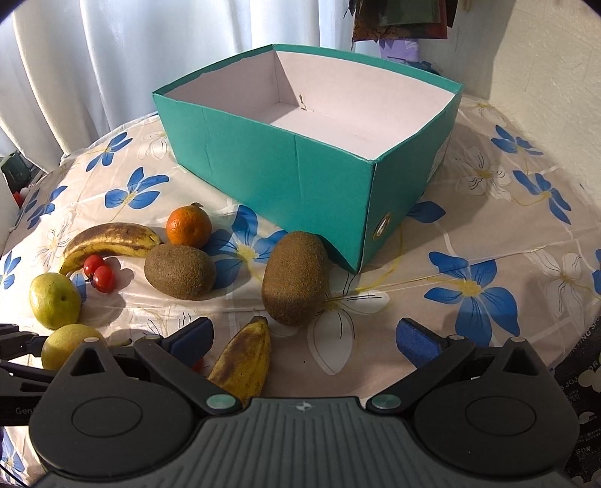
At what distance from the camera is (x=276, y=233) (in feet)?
0.850

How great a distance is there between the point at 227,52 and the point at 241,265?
1.700ft

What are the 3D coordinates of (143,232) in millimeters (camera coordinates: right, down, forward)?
(-158, -21, 245)

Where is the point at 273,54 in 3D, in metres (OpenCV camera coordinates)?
(-0.047, -0.309, 0.354)

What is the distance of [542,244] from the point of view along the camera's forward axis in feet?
0.758

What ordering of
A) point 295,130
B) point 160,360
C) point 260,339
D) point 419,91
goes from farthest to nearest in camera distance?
1. point 295,130
2. point 419,91
3. point 260,339
4. point 160,360

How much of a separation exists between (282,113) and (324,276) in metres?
0.311

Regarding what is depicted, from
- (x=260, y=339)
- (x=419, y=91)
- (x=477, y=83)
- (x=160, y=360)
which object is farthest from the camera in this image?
(x=477, y=83)

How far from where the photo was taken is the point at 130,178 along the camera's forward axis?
34.2 cm

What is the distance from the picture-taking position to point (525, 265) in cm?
22.0

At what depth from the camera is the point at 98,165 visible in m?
0.382

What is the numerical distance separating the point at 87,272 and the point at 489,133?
0.589m

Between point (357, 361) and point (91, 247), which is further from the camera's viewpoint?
point (91, 247)

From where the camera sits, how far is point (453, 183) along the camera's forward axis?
0.947 ft

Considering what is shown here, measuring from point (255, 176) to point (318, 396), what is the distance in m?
0.179

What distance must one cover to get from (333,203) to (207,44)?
21.10 inches

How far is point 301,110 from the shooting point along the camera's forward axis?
1.320ft

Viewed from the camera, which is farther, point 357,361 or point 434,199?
point 434,199

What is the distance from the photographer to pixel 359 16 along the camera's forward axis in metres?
0.328

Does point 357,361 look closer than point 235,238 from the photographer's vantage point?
Yes

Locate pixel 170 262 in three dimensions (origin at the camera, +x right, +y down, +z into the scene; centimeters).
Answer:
(-10.6, 0.7, 20.6)

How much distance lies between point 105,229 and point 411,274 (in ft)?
0.998

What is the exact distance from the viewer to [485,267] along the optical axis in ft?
0.733
